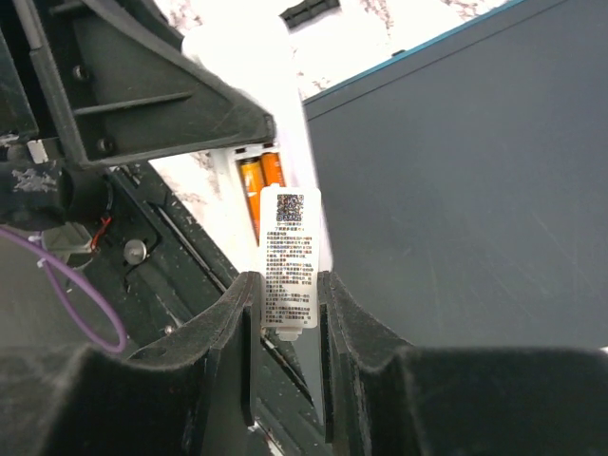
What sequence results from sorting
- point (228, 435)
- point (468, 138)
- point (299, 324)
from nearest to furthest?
point (228, 435), point (299, 324), point (468, 138)

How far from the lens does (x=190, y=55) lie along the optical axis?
162 mm

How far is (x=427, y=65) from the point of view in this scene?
0.33 metres

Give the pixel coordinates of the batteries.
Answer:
[260,184]

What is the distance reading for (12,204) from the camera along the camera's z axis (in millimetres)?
322

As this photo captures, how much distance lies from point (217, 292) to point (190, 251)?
59mm

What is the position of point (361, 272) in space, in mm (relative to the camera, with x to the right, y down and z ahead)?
(49, 38, 336)

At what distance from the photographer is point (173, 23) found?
440 mm

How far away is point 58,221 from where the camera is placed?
372mm

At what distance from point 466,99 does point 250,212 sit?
23.9 cm

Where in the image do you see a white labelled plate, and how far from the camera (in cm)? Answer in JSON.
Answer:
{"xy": [291, 243], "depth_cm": 14.6}

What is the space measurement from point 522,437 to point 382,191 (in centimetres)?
31.3

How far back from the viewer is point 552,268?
0.979ft

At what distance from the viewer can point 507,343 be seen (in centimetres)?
30.4

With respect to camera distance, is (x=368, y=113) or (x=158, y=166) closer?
(x=368, y=113)

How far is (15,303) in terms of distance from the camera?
1.583ft

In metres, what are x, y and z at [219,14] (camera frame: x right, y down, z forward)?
(-0.100, -0.248, 0.425)

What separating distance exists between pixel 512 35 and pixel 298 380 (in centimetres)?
38.0
